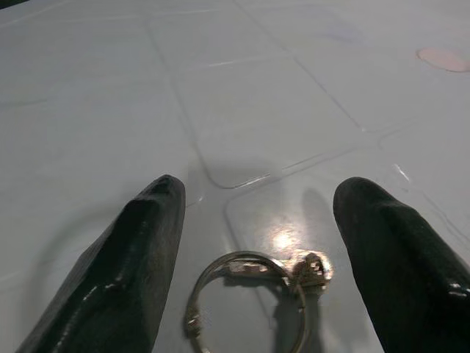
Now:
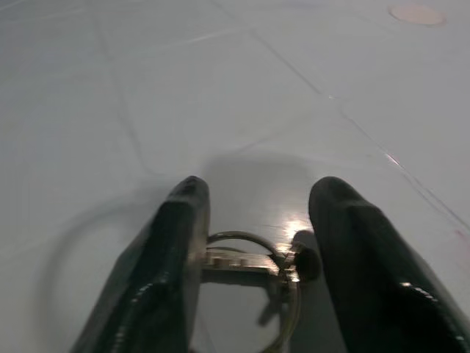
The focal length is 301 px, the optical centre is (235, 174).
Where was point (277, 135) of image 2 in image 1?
[324, 163]
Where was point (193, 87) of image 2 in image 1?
[245, 107]
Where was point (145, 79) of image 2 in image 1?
[201, 93]
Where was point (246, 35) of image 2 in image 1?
[289, 61]
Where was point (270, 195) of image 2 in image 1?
[323, 219]
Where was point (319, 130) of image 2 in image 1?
[360, 162]
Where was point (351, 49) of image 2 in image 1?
[385, 87]
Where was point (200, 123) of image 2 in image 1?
[255, 143]
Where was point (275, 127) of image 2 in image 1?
[321, 155]
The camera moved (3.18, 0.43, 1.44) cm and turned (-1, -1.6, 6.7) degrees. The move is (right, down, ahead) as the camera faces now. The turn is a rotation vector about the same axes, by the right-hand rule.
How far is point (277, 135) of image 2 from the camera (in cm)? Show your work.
Same point in image 1: (324, 163)
Lens distortion: small
With the camera's turn undone = (324, 163) rotated by (1, 1.6, -6.7) degrees = (331, 147)
Disparity in x = 331 - 277 = 54 px
Pixels from centre = 331 - 235 = 96 px
Depth = (focal length * move right - pixels from centre * move ahead) / disparity = (301 * 3.18 - 96 * 1.44) / 54 = (957.18 - 138.24) / 54 = 818.94 / 54 = 15.2 cm
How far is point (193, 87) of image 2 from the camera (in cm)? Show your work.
Same point in image 1: (245, 107)
Lens distortion: small
With the camera's turn undone = (245, 107) rotated by (1, 1.6, -6.7) degrees = (245, 100)
Disparity in x = 245 - 193 = 52 px
Pixels from centre = 245 - 235 = 10 px
Depth = (focal length * move right - pixels from centre * move ahead) / disparity = (301 * 3.18 - 10 * 1.44) / 52 = (957.18 - 14.4) / 52 = 942.78 / 52 = 18.1 cm
